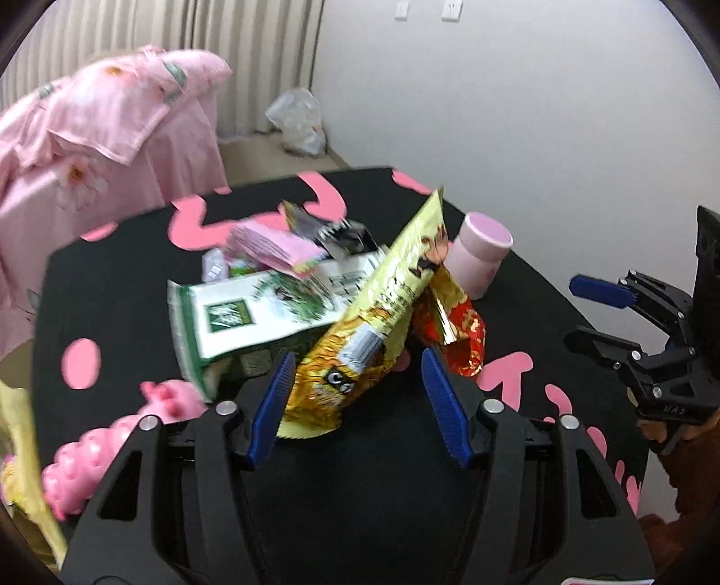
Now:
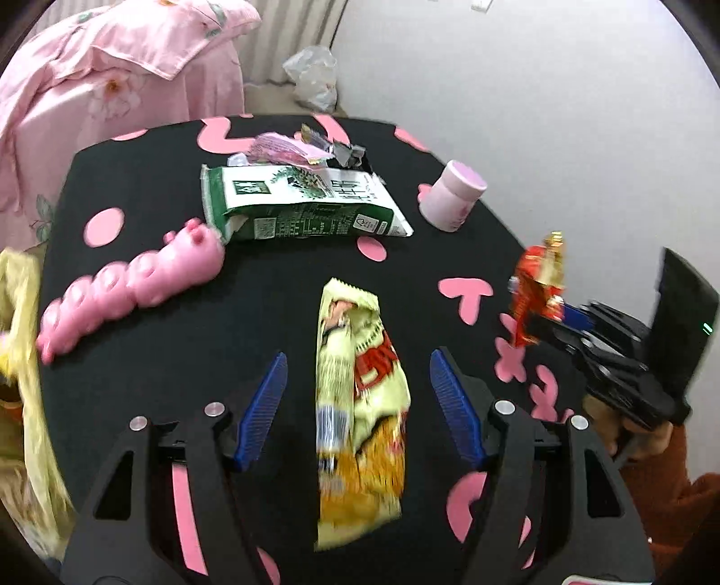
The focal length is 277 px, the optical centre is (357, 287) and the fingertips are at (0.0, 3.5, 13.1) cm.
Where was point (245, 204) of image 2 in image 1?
[223, 351]
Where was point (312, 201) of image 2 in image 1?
[307, 328]
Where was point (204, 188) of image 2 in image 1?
[176, 318]
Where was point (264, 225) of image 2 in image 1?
[255, 360]
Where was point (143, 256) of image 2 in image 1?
[123, 425]
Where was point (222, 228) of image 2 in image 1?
[202, 383]
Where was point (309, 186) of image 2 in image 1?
[303, 294]
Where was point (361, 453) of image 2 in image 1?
out of view
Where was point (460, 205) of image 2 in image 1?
[487, 268]
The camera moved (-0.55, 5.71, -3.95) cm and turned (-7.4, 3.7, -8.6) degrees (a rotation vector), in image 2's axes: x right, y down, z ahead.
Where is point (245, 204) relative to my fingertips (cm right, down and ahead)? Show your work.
Same point in image 1: (223, 351)
Lens distortion: too large to triangulate
Estimated depth ≈ 16.1 cm
Right of the camera ≈ -7.1 cm
Down from the camera ≈ -5.3 cm
Offset = (right, down, depth) - fingertips = (-7.1, -5.3, 16.1) - (0.0, 3.5, 13.1) = (-7.1, -8.8, 3.0) cm
Between the fingers? no
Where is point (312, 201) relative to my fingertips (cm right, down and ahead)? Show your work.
Same point in image 1: (307, 328)
Lens distortion: small
With the camera's turn undone = (307, 328) rotated by (7.4, -3.7, 8.6) degrees = (286, 283)
Shift in y = 283 - 201 = 82 px
Pixels from centre = 283 - 287 = -4 px
Depth = (focal length · move down - pixels from centre · move ahead) / shift = (277 · 5.71 - (-4) · (-3.95)) / 82 = (1581.67 - 15.8) / 82 = 1565.87 / 82 = 19.1 cm
Right of the camera ≈ -3.2 cm
Down from the camera ≈ -6.2 cm
Offset = (right, down, depth) - fingertips = (-3.2, -6.2, 19.1) - (0.0, 3.5, 13.1) = (-3.2, -9.7, 6.0) cm
Between the fingers? no
